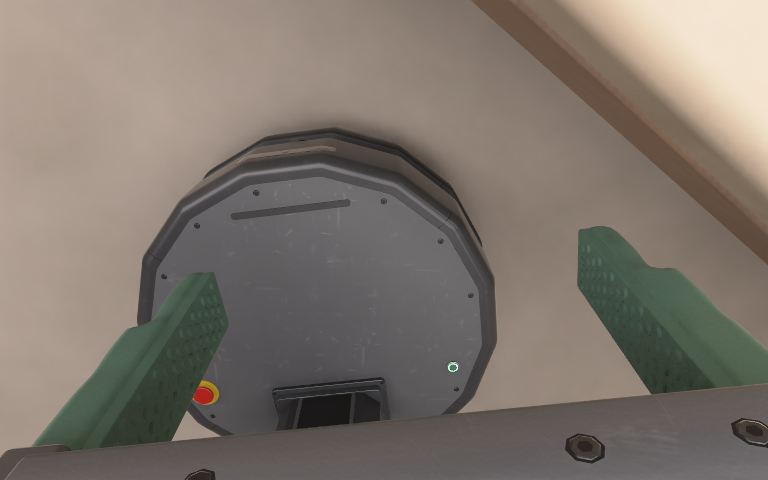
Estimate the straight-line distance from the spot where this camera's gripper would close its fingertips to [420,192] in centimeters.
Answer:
55.9

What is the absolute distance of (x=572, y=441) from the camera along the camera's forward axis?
2.64 inches

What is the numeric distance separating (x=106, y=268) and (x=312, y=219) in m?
0.555

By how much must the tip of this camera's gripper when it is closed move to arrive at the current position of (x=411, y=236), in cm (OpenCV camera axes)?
(3.5, -1.7, 56.8)

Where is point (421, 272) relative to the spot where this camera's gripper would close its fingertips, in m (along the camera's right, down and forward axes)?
(0.050, 0.035, 0.591)

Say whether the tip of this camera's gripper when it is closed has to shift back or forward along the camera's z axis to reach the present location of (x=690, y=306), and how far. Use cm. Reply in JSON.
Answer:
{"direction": "back", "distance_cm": 5.1}

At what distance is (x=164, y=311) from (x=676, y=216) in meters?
1.042

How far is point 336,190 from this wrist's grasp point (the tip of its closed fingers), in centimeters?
55.2

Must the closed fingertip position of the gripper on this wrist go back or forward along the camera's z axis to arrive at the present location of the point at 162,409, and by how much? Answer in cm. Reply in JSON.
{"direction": "back", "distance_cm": 4.3}

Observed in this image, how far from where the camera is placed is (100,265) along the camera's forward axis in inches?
40.69

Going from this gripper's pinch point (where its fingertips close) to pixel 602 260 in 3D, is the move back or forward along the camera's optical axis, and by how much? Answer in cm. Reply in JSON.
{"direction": "back", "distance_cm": 2.5}

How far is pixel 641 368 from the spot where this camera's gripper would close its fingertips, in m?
0.072

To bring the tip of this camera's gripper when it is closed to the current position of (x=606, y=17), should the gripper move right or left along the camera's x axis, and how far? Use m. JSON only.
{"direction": "right", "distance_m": 0.045}

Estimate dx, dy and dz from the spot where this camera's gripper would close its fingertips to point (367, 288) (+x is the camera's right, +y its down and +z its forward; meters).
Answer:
(-0.028, 0.059, 0.602)

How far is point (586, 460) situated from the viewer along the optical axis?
0.212 feet

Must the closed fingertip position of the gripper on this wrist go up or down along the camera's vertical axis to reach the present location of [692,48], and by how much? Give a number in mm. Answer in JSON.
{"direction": "up", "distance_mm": 54}

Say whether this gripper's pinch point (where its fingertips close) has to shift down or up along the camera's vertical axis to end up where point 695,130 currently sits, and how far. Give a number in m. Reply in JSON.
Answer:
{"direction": "up", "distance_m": 0.040}

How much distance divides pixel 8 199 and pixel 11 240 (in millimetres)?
86

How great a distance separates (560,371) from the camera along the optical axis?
44.50 inches

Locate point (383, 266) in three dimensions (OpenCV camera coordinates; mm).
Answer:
(-1, 38, 751)
